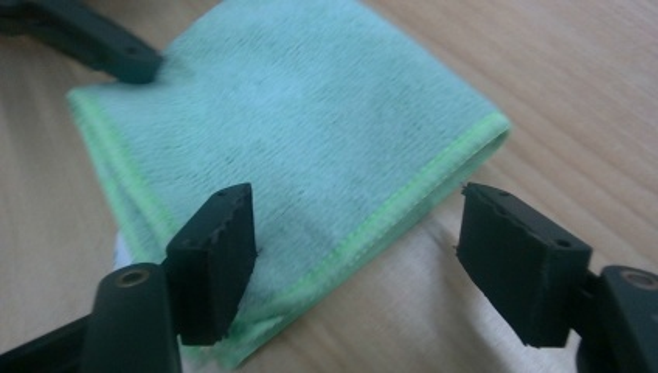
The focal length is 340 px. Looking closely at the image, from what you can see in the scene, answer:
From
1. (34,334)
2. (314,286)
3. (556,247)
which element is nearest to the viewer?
(556,247)

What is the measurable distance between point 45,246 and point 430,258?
0.489ft

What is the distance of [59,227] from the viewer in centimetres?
13.7

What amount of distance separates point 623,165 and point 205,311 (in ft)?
0.472

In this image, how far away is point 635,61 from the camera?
0.452 ft

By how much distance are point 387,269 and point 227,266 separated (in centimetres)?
5.9

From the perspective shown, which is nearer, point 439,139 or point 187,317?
point 187,317

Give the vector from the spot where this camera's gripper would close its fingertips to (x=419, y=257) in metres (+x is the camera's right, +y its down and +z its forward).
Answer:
(0.022, 0.018, 0.002)

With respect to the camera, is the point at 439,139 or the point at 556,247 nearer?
the point at 556,247

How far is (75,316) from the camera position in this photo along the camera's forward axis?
0.121m

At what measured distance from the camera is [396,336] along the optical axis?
4.14 inches

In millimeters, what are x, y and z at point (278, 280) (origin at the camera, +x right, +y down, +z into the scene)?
(-14, 26, 92)

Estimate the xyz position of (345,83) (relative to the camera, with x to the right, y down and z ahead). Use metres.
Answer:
(0.006, -0.037, 0.120)

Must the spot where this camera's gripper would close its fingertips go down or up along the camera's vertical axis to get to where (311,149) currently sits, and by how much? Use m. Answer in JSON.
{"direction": "up", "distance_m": 0.018}

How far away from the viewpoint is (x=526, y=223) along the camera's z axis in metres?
0.071

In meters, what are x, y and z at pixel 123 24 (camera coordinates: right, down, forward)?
(-0.114, -0.090, 0.187)

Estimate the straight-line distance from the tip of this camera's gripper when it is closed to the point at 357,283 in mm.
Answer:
26

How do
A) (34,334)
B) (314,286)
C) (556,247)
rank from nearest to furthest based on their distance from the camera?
(556,247) < (314,286) < (34,334)

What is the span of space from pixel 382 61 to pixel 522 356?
0.337 feet

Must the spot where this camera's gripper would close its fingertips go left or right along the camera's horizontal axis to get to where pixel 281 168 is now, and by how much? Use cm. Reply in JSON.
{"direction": "left", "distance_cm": 2.4}

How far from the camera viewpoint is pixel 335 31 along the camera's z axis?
4.98 inches

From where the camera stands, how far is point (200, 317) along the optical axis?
0.221 ft

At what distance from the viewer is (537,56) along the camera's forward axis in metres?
0.144

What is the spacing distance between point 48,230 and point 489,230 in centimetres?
16.3

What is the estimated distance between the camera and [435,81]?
109 millimetres

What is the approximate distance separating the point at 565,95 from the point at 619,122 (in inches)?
0.82
